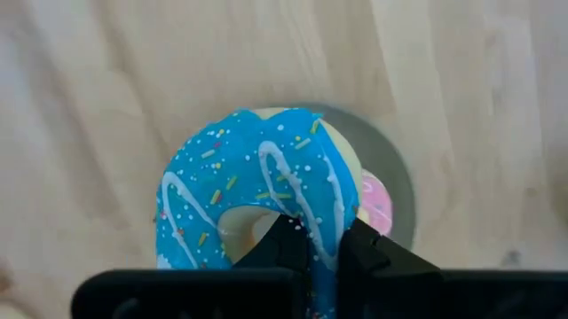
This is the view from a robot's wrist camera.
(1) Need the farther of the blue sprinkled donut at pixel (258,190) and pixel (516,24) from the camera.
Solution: I think pixel (516,24).
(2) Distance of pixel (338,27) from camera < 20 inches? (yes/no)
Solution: Yes
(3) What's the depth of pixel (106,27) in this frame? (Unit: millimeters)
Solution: It's roughly 201 millimeters from the lens.
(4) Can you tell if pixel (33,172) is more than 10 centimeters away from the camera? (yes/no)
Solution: Yes
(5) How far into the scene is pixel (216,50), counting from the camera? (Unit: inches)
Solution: Somewhere near 8.5 inches.
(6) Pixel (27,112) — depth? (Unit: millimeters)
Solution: Around 200 millimeters.
